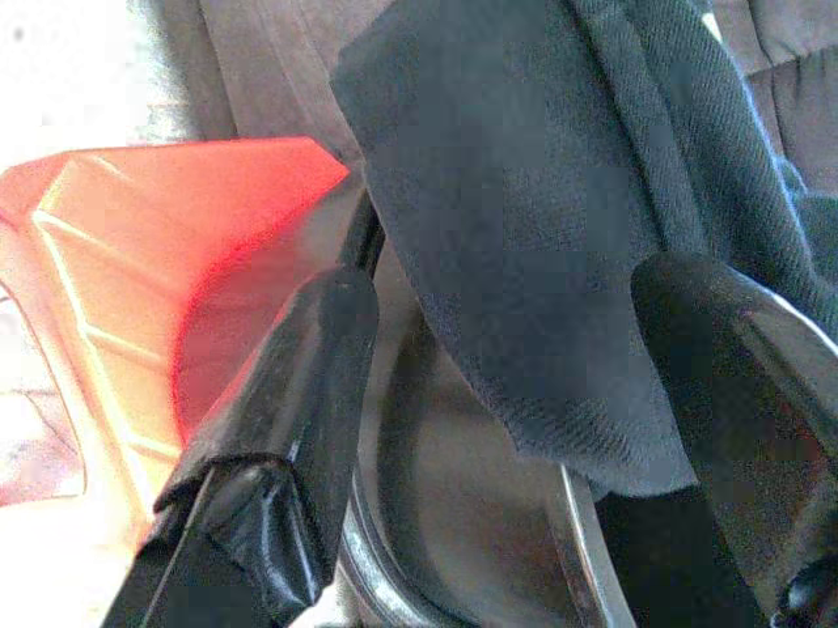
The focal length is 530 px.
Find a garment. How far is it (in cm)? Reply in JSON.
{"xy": [554, 143], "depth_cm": 12.3}
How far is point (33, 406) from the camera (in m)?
0.633
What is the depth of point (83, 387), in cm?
29.5
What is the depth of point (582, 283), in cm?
11.5
